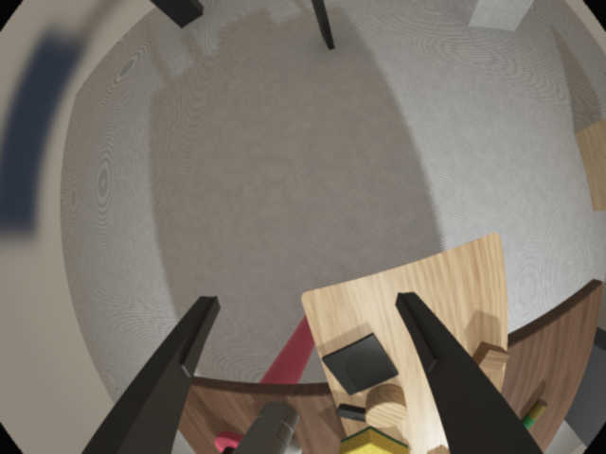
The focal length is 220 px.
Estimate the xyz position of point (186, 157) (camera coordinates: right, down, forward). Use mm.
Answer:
(-819, -488, 1372)

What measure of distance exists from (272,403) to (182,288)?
1.431 m

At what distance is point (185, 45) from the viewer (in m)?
1.441

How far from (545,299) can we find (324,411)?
1.656 m

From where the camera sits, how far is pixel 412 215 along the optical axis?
102.9 cm

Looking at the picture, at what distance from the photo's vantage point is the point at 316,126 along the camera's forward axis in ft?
3.754

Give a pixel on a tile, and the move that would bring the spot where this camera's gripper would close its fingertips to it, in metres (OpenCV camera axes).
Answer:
(361, 364), offset (0.061, 0.113, 0.106)

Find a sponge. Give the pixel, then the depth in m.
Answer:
(371, 444), 0.174 m

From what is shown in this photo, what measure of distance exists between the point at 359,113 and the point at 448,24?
115.4 cm

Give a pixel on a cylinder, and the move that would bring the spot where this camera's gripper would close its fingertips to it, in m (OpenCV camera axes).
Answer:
(385,406), offset (0.084, 0.152, 0.071)

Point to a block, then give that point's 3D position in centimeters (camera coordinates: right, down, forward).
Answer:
(490,357), at (20.6, 14.4, 15.3)

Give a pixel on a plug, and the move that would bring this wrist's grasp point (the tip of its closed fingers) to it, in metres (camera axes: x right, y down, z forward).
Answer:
(351, 412), offset (0.057, 0.189, 0.101)

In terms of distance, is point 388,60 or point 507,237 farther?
point 388,60

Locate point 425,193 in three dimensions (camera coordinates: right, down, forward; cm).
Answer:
(62.0, -17.0, 100.9)

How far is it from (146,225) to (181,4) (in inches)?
86.68

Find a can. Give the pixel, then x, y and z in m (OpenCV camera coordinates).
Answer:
(270,430), at (-0.037, 0.234, 0.179)

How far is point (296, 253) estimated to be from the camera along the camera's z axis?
1.177 metres

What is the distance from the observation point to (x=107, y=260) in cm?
168.7

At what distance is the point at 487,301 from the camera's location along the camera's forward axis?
17.7 centimetres

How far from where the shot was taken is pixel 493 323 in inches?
6.79

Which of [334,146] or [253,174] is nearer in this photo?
[334,146]

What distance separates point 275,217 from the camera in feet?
3.956

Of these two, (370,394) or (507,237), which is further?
(507,237)
